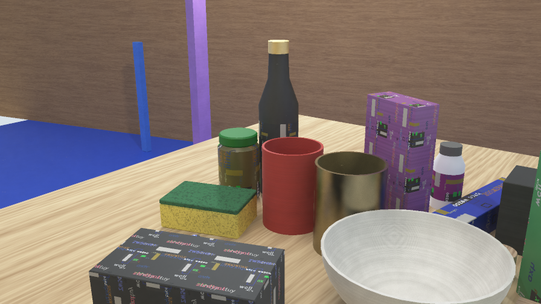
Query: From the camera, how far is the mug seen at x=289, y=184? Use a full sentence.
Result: The camera sees the mug seen at x=289, y=184 at a depth of 630 millimeters.
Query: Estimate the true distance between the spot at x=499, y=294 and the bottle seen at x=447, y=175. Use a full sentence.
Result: The real-world distance between the spot at x=499, y=294 and the bottle seen at x=447, y=175 is approximately 303 millimeters.
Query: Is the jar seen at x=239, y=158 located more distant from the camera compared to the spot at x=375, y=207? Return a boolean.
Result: True
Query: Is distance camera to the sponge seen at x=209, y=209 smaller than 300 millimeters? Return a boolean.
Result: False
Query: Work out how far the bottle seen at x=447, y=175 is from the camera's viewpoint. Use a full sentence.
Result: Measured from the camera, the bottle seen at x=447, y=175 is 701 millimeters away.
